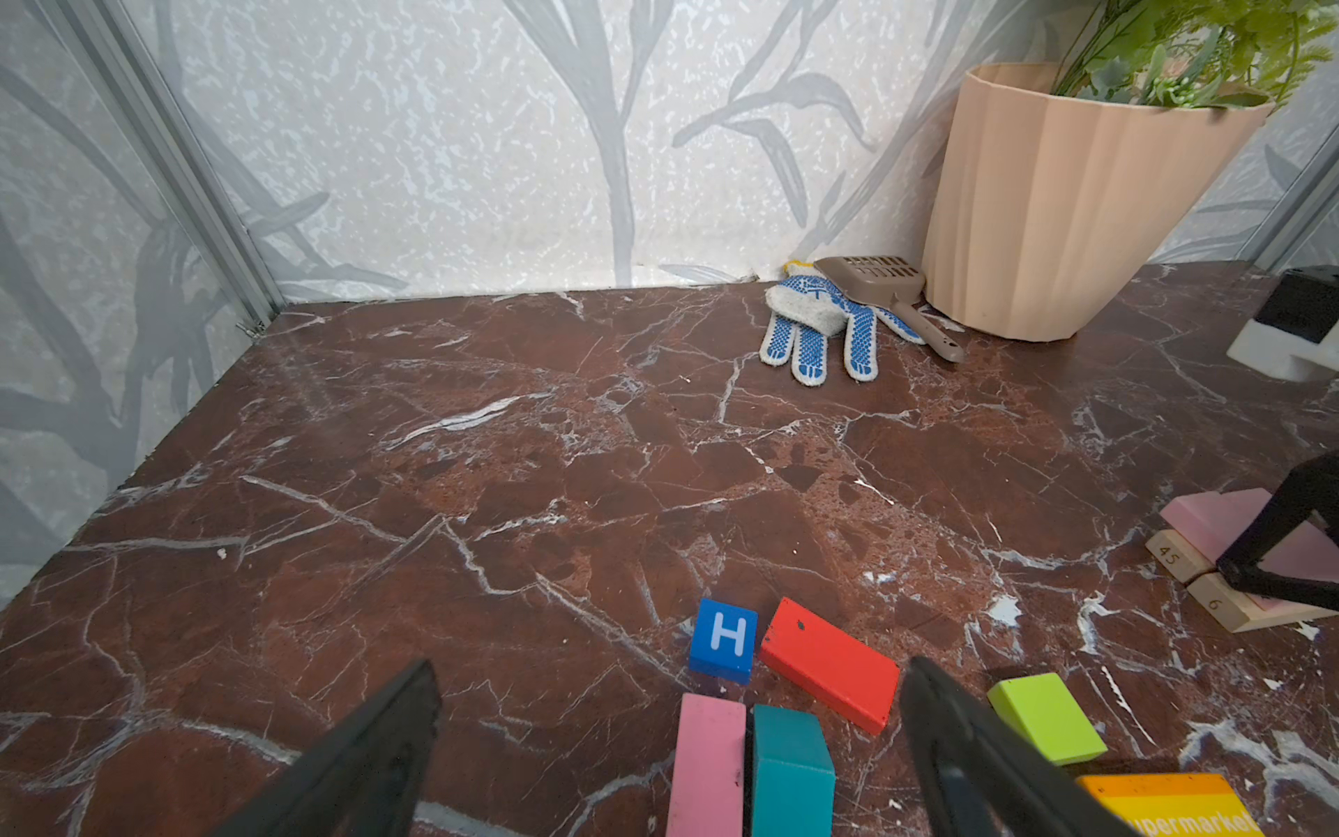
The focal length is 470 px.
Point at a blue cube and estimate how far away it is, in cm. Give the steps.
Pixel: (727, 626)
Edges: (693, 634), (754, 648)
Size in pixels = √((754 - 693)² + (648 - 634)²) = 63 px
Actual size ≈ 3.0 cm
Depth = focal length · actual size / size in pixels = 470 · 3.0 / 63 = 22.4 cm
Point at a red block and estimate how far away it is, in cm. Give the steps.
Pixel: (830, 664)
Edges: (814, 695), (849, 636)
Size in pixels = √((849 - 814)² + (695 - 636)²) = 69 px
Actual size ≈ 3.2 cm
Depth = focal length · actual size / size in pixels = 470 · 3.2 / 69 = 21.8 cm
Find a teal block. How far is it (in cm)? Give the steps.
Pixel: (792, 762)
Edges: (753, 771), (834, 772)
Size in pixels = √((834 - 753)² + (772 - 771)²) = 81 px
Actual size ≈ 3.1 cm
Depth = focal length · actual size / size in pixels = 470 · 3.1 / 81 = 18.0 cm
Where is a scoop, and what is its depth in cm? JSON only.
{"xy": [876, 280], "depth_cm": 47.2}
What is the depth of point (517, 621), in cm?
25.3
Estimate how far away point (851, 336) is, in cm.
42.5
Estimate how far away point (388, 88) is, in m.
0.425
